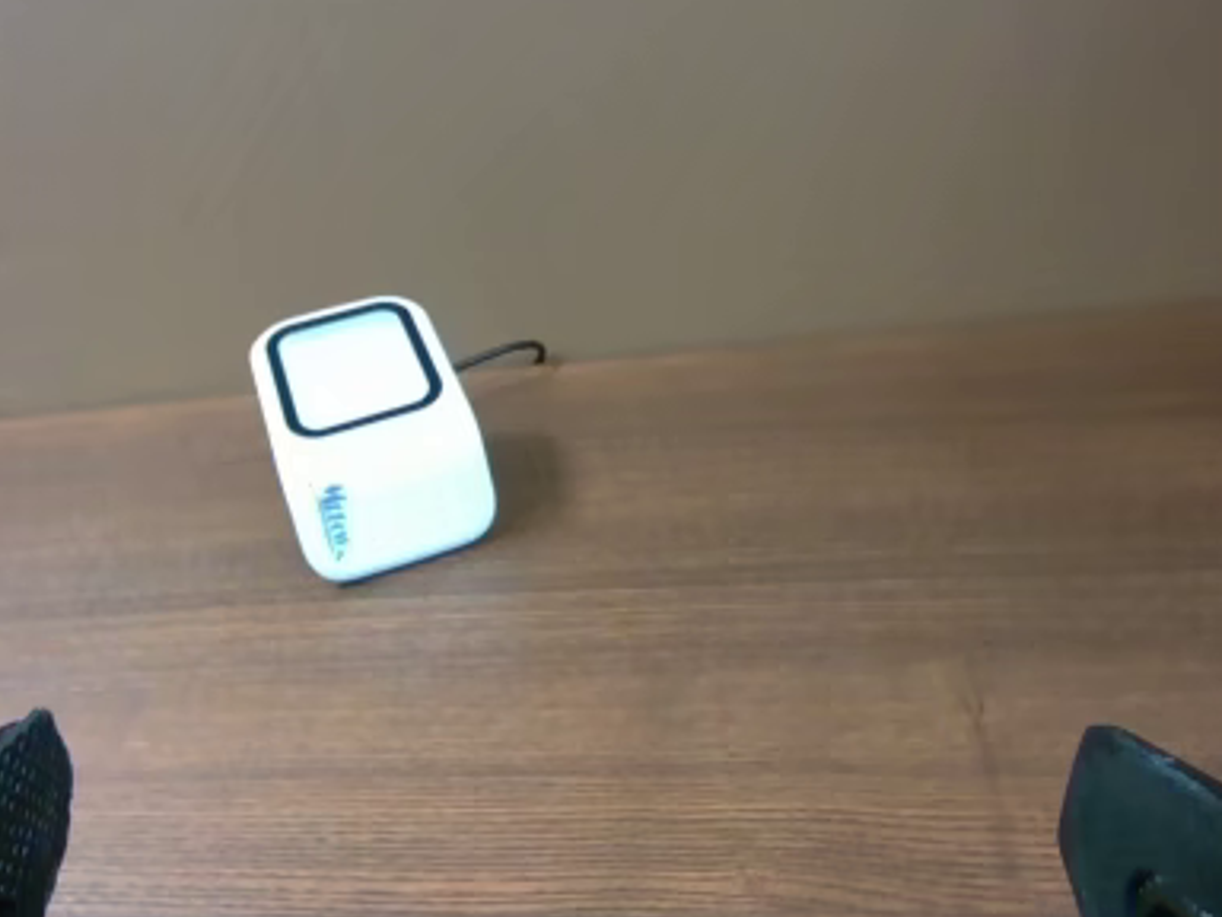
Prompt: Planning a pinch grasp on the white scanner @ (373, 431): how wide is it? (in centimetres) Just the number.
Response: 8.8

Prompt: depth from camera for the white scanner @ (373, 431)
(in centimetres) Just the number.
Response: 45.6

